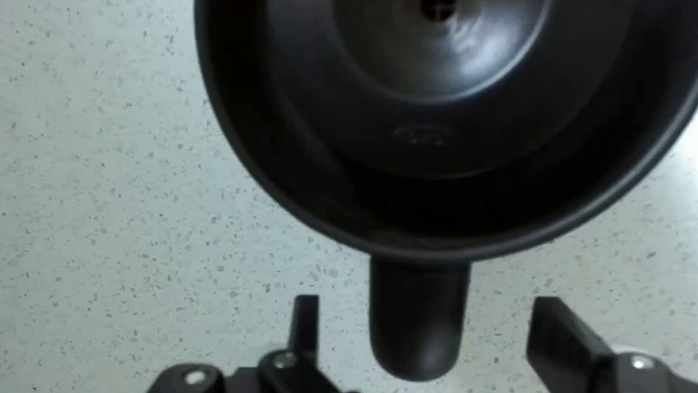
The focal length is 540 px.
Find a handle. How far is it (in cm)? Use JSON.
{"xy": [421, 325], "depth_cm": 16.0}
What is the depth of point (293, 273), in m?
0.335
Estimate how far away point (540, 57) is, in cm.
12.8
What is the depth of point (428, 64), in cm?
13.5
